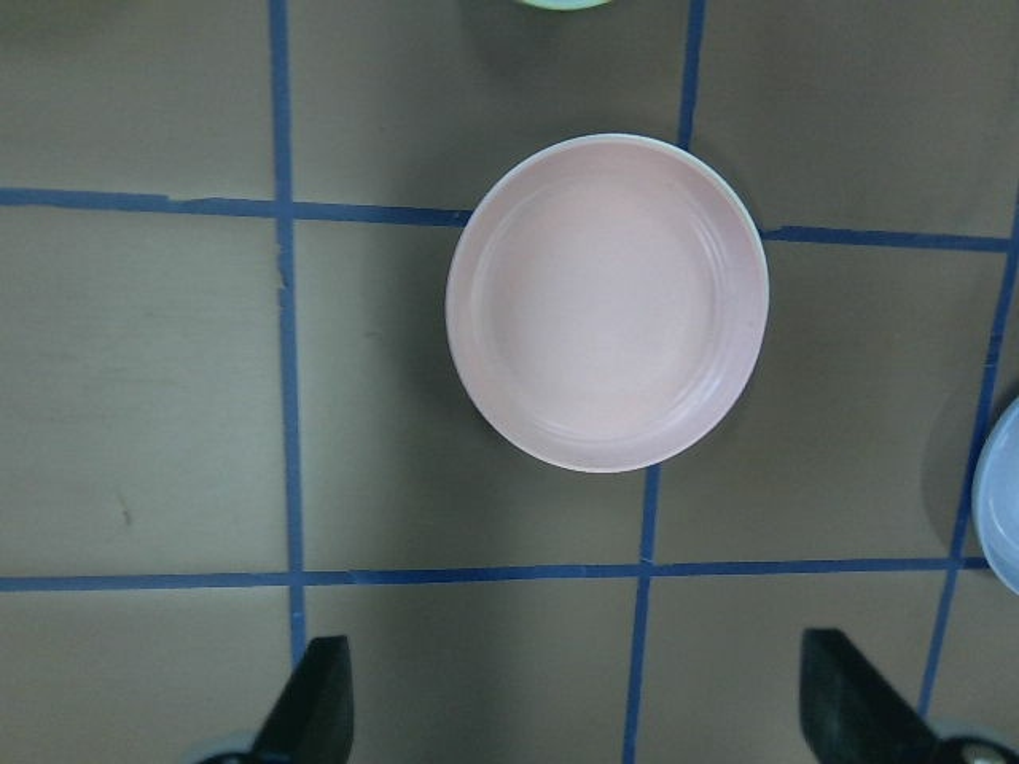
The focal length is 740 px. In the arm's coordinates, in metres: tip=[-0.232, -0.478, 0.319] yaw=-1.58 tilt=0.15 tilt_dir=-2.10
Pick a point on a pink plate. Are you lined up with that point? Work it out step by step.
Pink plate: at (607, 290)
Going straight down, the gripper lands at: (473, 390)
Gap right in the picture ~ 0.090 m
Gap up in the picture ~ 0.056 m
Picture right, in the arm's axes = (cos(yaw), sin(yaw)) = (cos(-1.58), sin(-1.58)) = (-0.009, -1.000)
Picture up, in the arm's axes = (-sin(yaw), cos(yaw)) = (1.000, -0.009)
Move = gap right * picture right + gap up * picture up = 0.090 * (-0.009, -1.000) + 0.056 * (1.000, -0.009) = (0.055, -0.091) m
Target = tip + move = (-0.232, -0.478) + (0.055, -0.091) = (-0.177, -0.569) m
Distance to move = sqrt(0.055**2 + (-0.091)**2) = 0.106 m
Lined up (within 0.02 m)? 0.106 >= 0.02, so no
